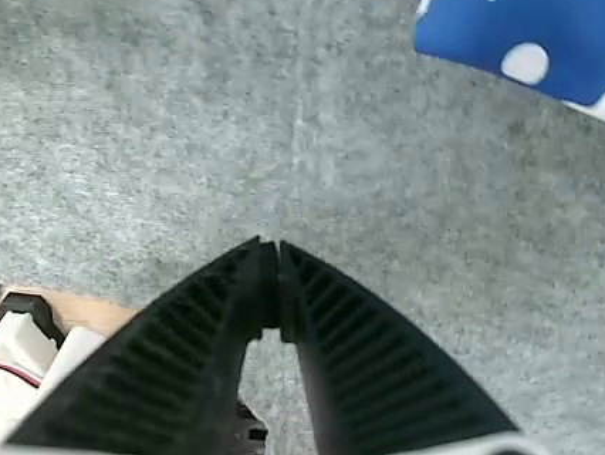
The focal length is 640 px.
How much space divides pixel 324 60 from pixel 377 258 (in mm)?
80

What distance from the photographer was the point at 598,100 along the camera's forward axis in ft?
0.525

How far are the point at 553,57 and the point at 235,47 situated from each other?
9.9cm

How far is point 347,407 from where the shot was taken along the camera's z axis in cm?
9.2

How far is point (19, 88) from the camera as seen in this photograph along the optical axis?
0.218m

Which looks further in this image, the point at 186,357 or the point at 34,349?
the point at 34,349

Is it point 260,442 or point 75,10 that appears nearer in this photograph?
point 75,10

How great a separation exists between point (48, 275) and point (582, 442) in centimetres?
23.6

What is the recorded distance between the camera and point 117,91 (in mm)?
216

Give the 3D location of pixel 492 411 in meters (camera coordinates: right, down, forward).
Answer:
(0.026, 0.025, 0.090)

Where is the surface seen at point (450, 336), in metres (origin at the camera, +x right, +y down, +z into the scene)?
(0.060, 0.043, 0.262)

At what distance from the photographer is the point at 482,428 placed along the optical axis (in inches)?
3.44

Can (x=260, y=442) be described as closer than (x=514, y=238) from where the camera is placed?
No

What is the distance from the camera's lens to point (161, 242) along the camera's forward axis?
24.6 centimetres

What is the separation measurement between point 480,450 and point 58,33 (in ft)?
0.607

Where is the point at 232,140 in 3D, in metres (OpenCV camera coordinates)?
(-0.024, -0.030, 0.222)

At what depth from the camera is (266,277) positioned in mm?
131

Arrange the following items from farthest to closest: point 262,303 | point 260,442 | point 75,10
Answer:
1. point 260,442
2. point 75,10
3. point 262,303

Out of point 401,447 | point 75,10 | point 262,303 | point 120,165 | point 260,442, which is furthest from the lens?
point 260,442

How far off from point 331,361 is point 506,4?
99mm

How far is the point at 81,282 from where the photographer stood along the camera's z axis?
259 millimetres

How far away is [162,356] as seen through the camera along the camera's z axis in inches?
3.97
